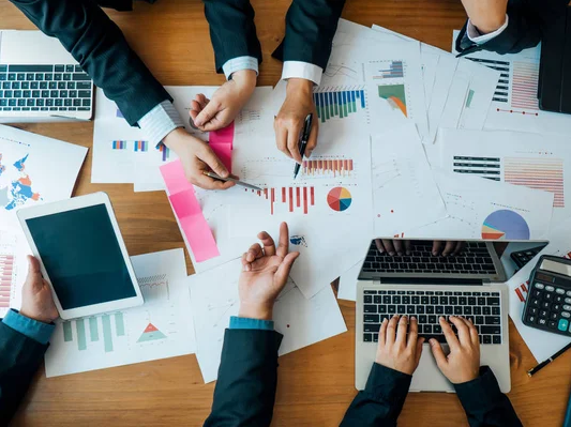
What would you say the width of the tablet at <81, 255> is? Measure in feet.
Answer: Approximately 0.6 ft.
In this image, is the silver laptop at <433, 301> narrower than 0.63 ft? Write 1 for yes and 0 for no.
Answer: 0
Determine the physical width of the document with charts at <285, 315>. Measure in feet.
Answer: Approximately 0.8 ft.
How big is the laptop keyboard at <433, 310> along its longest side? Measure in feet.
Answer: Approximately 0.9 ft.
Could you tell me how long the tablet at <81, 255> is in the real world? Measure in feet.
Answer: Approximately 0.8 ft.
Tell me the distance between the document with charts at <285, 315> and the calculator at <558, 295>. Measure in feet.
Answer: Approximately 1.8 ft.
